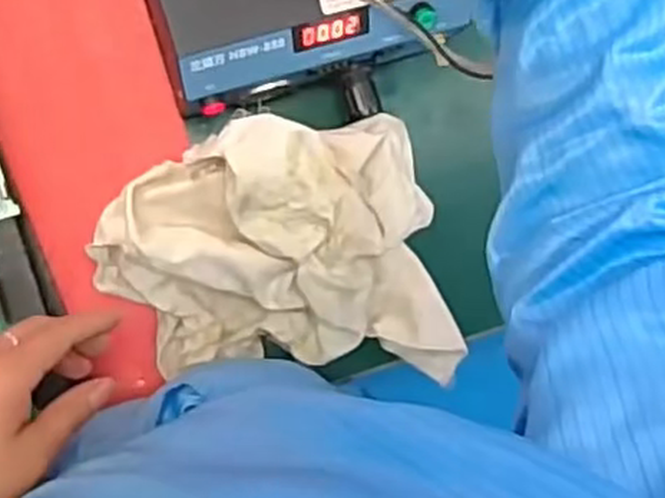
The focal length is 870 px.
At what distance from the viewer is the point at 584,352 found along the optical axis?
12.57 inches

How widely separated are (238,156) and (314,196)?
0.171ft

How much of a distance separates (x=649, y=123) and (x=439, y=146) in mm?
328

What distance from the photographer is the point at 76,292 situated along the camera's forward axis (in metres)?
0.64

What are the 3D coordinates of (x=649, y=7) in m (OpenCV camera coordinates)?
(0.135, -0.103, 0.380)

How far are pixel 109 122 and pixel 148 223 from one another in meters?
0.11

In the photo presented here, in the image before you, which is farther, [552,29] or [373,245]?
[373,245]

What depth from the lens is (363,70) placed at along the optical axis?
25.20 inches

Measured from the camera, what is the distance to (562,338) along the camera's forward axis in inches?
12.86

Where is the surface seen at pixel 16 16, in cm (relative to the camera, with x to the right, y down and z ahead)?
(-23.2, -17.1, 63.0)

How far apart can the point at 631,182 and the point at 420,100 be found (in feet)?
1.07

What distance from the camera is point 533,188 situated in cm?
40.2

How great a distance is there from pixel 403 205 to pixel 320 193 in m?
0.08

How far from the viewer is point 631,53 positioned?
0.37m

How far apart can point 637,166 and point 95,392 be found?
0.29 m

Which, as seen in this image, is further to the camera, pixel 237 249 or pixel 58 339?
pixel 237 249

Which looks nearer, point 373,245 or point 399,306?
point 373,245

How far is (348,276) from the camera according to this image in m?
0.59

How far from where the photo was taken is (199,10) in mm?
552

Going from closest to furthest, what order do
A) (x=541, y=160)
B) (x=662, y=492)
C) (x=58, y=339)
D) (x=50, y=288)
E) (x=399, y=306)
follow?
(x=662, y=492)
(x=541, y=160)
(x=58, y=339)
(x=50, y=288)
(x=399, y=306)

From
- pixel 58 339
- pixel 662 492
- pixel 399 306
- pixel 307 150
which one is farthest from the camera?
pixel 399 306

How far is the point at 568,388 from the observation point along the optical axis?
0.31 metres

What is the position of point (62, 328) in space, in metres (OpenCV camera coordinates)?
(-0.139, 0.041, 0.442)
